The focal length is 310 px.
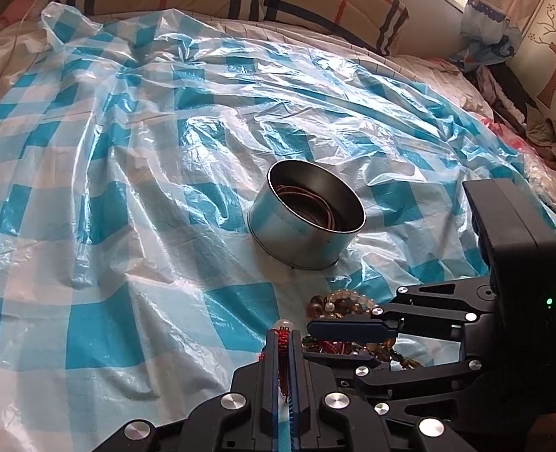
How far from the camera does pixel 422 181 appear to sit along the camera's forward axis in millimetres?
380

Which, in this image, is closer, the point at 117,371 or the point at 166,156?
the point at 117,371

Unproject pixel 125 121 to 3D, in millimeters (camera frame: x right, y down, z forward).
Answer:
(-188, -135, 335)

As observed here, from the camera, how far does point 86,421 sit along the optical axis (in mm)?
122

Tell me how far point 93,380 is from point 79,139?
0.826ft

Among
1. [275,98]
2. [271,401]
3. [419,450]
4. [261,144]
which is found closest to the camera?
[419,450]

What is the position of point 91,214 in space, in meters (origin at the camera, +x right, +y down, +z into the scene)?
(-0.164, -0.014, 0.236)

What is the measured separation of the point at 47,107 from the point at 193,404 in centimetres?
40.6

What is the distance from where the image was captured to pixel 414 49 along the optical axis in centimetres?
110.7

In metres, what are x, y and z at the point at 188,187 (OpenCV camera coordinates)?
(-0.083, -0.037, 0.279)

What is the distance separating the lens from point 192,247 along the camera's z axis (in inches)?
9.36

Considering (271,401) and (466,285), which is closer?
(271,401)

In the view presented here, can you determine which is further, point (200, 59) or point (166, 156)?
point (200, 59)

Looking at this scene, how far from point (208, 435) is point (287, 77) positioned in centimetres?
63.2

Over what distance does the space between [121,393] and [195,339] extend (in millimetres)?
58

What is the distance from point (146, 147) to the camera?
300 mm

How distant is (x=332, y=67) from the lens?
2.362ft

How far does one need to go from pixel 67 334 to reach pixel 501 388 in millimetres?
247

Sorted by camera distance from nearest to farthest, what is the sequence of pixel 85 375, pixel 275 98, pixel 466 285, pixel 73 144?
pixel 85 375, pixel 466 285, pixel 73 144, pixel 275 98

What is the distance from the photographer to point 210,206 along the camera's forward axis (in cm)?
27.2

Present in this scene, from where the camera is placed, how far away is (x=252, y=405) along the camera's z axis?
3.03 inches

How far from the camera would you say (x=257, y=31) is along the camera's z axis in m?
0.73

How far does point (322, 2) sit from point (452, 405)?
111.1cm
